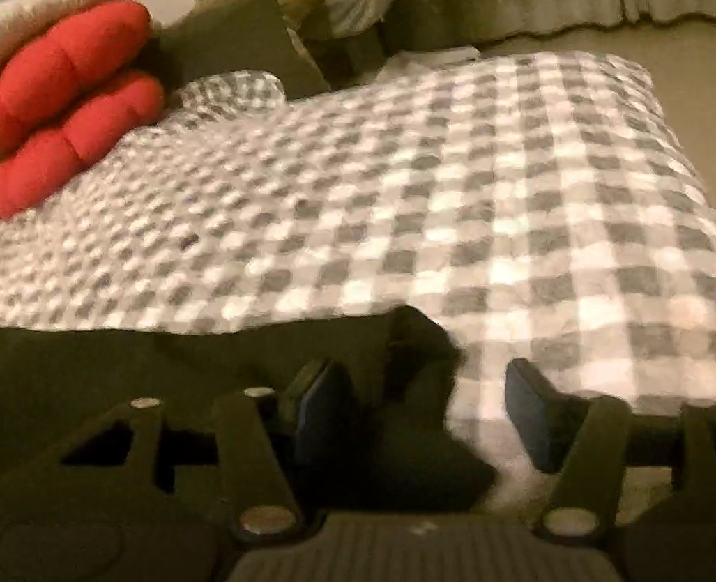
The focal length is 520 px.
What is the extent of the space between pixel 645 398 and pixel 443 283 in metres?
0.094

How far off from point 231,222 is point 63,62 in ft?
1.644

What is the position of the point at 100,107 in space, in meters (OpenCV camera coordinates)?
(-0.377, -0.250, 0.645)

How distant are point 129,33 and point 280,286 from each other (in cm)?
64.4

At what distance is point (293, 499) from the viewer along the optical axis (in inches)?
2.59

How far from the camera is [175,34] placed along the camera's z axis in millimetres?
727

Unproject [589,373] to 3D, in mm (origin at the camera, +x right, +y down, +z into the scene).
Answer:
(69, 26, 145)

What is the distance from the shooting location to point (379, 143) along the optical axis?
13.12 inches

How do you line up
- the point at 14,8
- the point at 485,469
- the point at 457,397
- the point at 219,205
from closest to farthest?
the point at 485,469
the point at 457,397
the point at 219,205
the point at 14,8

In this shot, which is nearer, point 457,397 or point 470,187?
point 457,397

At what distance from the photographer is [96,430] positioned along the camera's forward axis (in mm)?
80

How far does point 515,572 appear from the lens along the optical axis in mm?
50

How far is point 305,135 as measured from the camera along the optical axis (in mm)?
396

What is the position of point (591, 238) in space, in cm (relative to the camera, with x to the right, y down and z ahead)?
(9.1, -2.0, 18.9)

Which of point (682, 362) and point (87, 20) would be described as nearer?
point (682, 362)

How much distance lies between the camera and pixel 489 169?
258 millimetres

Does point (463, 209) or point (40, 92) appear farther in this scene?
point (40, 92)

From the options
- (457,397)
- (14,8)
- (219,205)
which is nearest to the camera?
(457,397)

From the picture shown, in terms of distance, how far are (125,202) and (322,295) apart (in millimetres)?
313

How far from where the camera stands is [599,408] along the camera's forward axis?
0.085m

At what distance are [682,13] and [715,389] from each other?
1.746m

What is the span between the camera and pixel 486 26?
5.337 ft

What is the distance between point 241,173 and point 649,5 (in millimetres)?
1606
